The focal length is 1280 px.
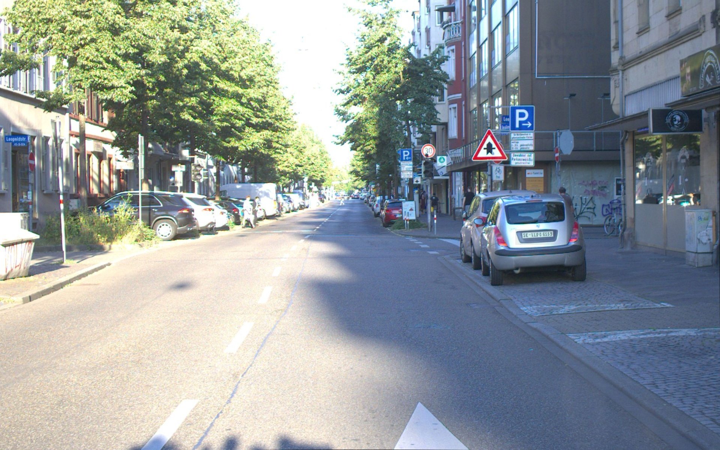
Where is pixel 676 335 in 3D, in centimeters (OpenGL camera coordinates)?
(347, -124, -1398)

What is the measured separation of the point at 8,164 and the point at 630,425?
137ft

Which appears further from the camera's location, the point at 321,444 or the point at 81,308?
the point at 81,308

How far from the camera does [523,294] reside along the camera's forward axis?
798 inches

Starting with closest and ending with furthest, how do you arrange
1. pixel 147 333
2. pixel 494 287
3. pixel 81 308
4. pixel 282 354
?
pixel 282 354 → pixel 147 333 → pixel 81 308 → pixel 494 287

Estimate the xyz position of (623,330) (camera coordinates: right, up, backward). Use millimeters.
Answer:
(3053, -1262, -14766)

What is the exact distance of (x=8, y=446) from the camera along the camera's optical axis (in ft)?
26.3

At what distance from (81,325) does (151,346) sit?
2.58 metres

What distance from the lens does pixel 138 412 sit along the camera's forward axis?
9.21 meters

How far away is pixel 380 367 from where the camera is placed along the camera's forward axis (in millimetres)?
11814

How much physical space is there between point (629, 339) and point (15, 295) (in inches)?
382

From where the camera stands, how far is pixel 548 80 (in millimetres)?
51666

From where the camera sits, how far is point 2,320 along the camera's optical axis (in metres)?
16.3

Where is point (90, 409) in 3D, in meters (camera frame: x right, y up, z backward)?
(-1.95, -1.37, -9.39)

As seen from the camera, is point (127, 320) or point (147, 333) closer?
point (147, 333)

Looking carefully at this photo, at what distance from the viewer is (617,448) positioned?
803cm

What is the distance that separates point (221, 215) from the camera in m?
53.1

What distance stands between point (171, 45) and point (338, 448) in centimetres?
3481

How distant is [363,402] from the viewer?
32.1 feet

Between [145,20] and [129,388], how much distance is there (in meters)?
32.1

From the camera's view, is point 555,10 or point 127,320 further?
point 555,10

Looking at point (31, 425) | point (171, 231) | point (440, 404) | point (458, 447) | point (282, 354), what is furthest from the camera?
point (171, 231)

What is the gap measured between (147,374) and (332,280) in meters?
12.4
